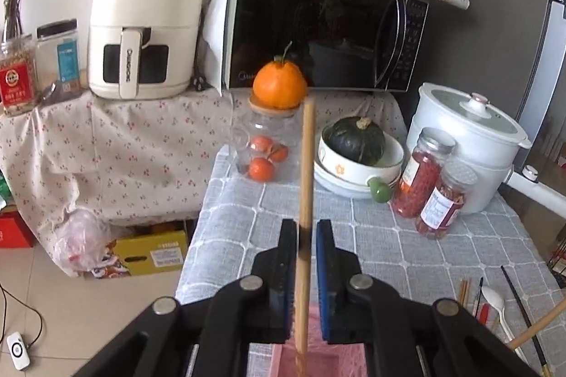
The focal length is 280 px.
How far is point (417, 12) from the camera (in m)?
0.538
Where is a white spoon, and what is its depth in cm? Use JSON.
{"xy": [492, 298], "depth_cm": 29.9}
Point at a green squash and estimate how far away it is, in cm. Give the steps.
Location: (356, 137)
Edges: (326, 127), (384, 148)
Apparent size = sqrt((384 - 326)^2 + (148 - 127)^2) = 62 px
Physical size: about 10.2 cm
Depth = focal length * physical size / apparent size = 280 * 10.2 / 62 = 46.1 cm
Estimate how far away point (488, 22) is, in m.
0.558
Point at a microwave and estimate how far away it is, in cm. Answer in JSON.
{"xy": [353, 26], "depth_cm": 50.6}
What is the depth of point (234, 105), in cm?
52.7
